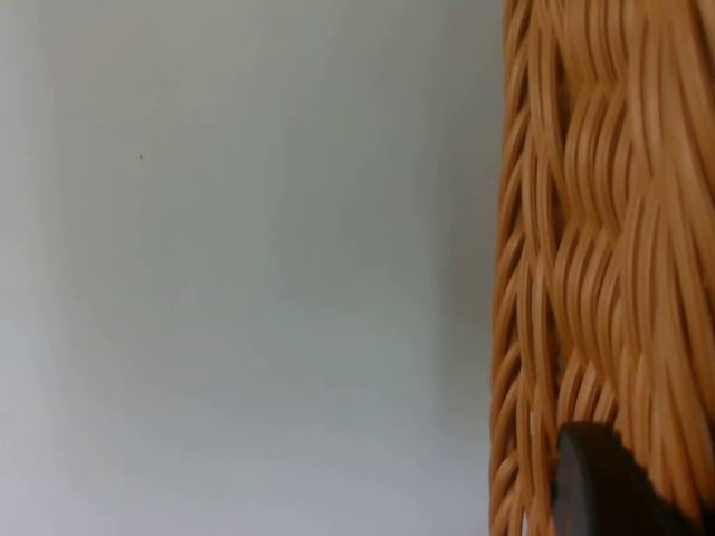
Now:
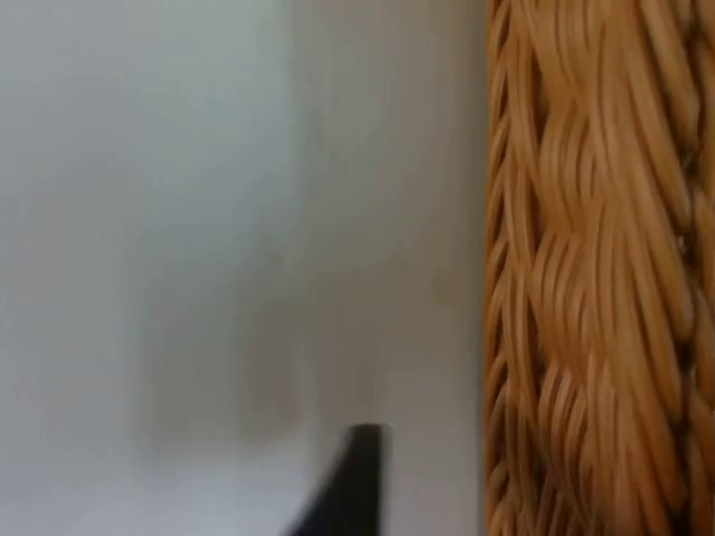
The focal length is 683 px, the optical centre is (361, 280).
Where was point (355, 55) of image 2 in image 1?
out of view
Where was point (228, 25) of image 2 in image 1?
out of view
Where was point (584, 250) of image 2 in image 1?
moved
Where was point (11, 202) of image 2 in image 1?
out of view
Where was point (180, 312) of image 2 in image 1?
out of view
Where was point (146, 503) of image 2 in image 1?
out of view
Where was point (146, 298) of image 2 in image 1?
out of view
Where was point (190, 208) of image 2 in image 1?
out of view
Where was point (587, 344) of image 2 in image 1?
moved
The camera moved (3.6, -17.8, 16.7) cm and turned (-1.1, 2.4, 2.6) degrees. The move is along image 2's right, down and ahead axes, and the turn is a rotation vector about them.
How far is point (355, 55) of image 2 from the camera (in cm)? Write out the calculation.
Same point in image 1: out of view, so can't triangulate
Depth by eye ≈ 14.5 cm
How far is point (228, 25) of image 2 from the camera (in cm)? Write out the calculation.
Same point in image 1: out of view, so can't triangulate
Depth by eye ≈ 13.3 cm
